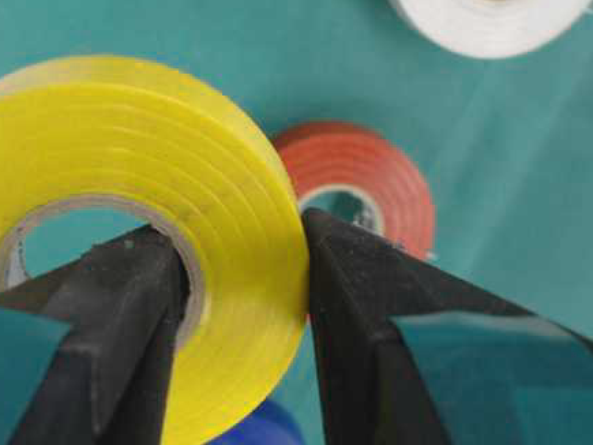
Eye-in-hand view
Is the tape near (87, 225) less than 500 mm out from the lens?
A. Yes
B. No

A

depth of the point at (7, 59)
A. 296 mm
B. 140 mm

A

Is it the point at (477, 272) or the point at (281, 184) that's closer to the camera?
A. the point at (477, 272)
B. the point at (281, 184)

B

